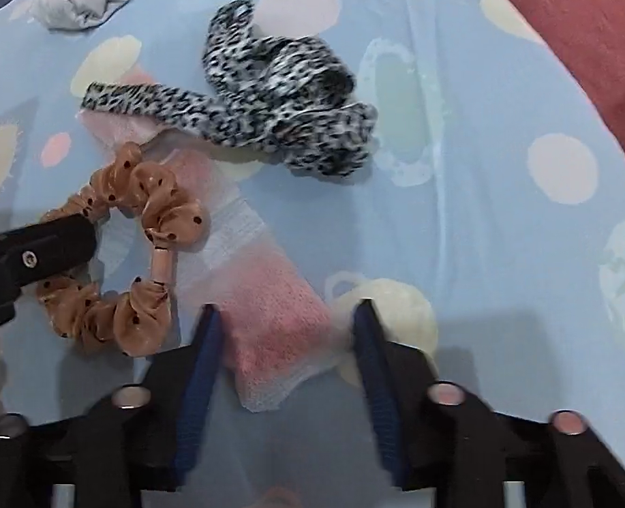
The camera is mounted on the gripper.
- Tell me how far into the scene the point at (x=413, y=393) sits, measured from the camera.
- 85 mm from the camera.
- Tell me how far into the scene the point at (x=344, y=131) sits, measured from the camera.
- 125 mm from the camera.
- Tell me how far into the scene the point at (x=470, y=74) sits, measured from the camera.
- 152 mm from the camera.
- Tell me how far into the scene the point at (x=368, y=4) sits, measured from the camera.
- 176 mm from the camera.
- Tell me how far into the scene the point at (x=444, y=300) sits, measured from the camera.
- 124 mm from the camera.
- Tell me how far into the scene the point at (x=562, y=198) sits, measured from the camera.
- 128 mm from the camera.
